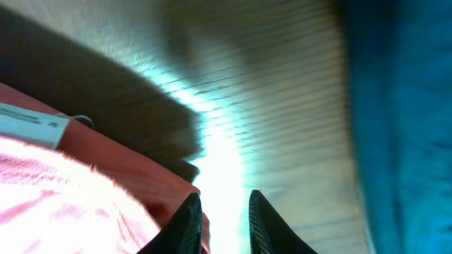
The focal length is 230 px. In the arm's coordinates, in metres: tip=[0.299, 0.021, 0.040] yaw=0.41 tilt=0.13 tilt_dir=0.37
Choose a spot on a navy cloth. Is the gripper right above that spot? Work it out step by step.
Navy cloth: at (399, 30)
Going straight down, the gripper lands at: (213, 145)
Offset right in the picture: about 0.074 m
Offset up in the picture: about 0.068 m
Picture right, in the arm's axes = (cos(yaw), sin(yaw)) = (cos(0.41), sin(0.41)) = (0.917, 0.399)
Picture up, in the arm's axes = (-sin(yaw), cos(yaw)) = (-0.399, 0.917)
Move = offset right * picture right + offset up * picture up = 0.074 * (0.917, 0.399) + 0.068 * (-0.399, 0.917) = (0.041, 0.092) m
New position = tip + move = (0.299, 0.021) + (0.041, 0.092) = (0.340, 0.113) m
Length of the move = sqrt(0.041^2 + 0.092^2) = 0.101 m
Lined up (within 0.02 m)? 0.101 >= 0.02, so no
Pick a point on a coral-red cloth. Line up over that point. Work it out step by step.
Coral-red cloth: at (71, 214)
Going straight down, the gripper lands at: (213, 145)
Offset right in the picture: about -0.094 m
Offset up in the picture: about -0.042 m
Picture right, in the arm's axes = (cos(yaw), sin(yaw)) = (cos(0.41), sin(0.41)) = (0.917, 0.399)
Picture up, in the arm's axes = (-sin(yaw), cos(yaw)) = (-0.399, 0.917)
Move = offset right * picture right + offset up * picture up = -0.094 * (0.917, 0.399) + (-0.042) * (-0.399, 0.917) = (-0.069, -0.076) m
New position = tip + move = (0.299, 0.021) + (-0.069, -0.076) = (0.230, -0.055) m
Length of the move = sqrt((-0.069)^2 + (-0.076)^2) = 0.103 m
Lined up already (within 0.02 m)? 0.103 >= 0.02, so no
